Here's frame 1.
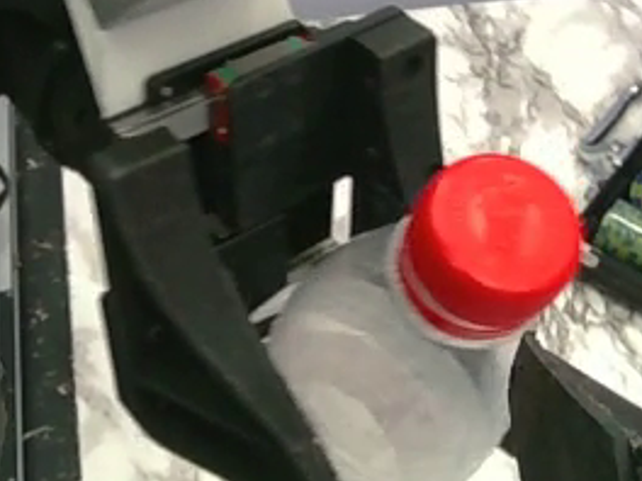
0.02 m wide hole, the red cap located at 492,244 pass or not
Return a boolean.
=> false
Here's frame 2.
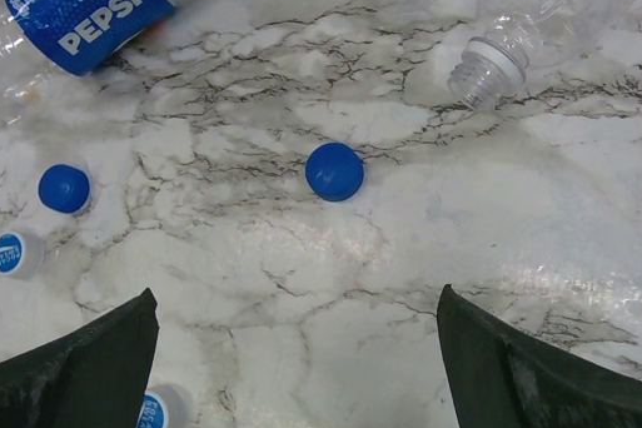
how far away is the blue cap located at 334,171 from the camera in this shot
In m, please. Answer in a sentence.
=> From the lens, the blue cap located at 334,171 is about 0.257 m away.
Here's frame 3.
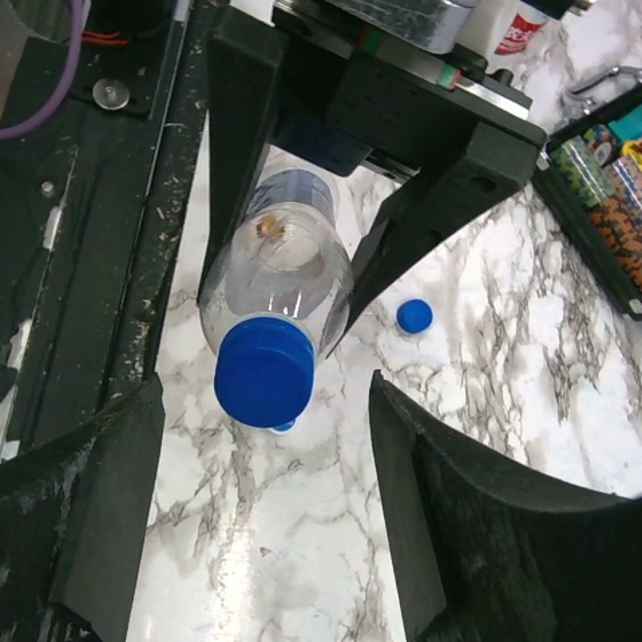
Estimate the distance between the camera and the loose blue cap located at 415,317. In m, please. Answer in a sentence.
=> In this image, the depth of the loose blue cap located at 415,317 is roughly 0.467 m.
